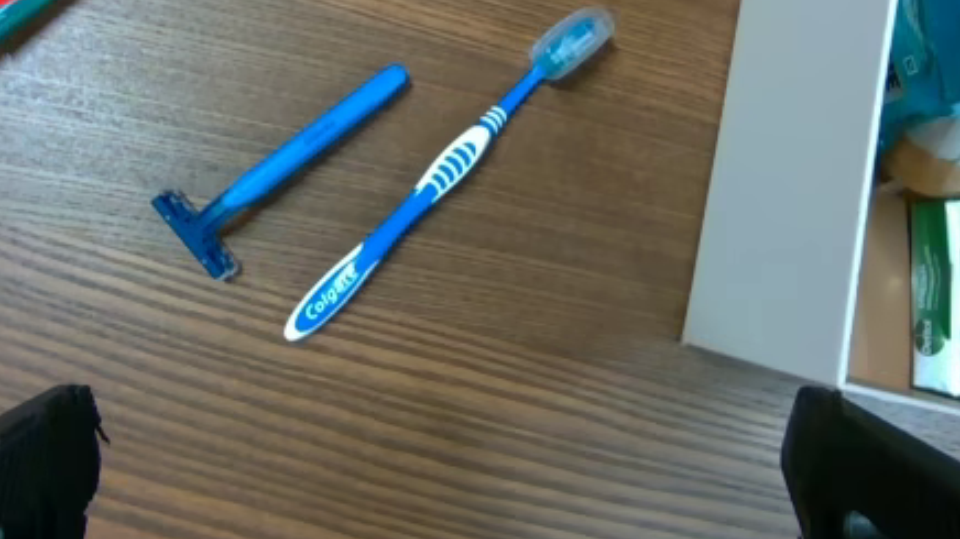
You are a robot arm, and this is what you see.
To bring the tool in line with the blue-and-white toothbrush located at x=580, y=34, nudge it right.
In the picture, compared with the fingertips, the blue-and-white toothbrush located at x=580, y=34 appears higher.
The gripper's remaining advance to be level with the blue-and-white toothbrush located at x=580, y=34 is 23 cm.
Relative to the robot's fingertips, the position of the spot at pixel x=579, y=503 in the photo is lower.
